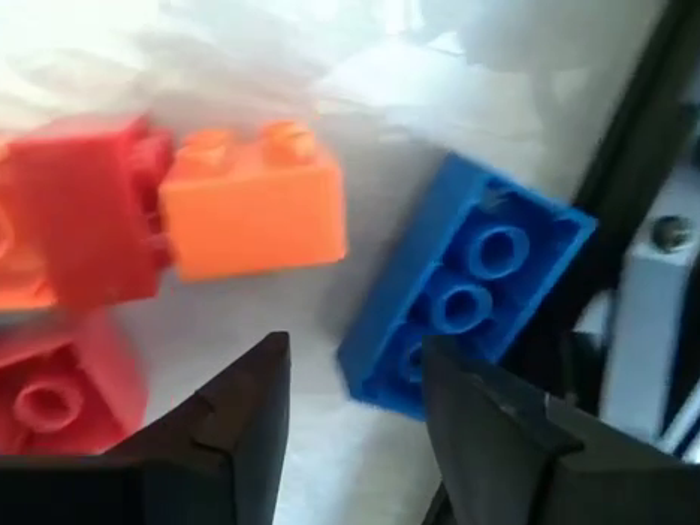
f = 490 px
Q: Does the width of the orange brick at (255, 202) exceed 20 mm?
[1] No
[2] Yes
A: 2
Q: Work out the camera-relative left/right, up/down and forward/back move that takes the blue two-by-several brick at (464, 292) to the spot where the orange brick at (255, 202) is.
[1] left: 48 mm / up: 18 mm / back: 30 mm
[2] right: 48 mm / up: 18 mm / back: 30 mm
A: 1
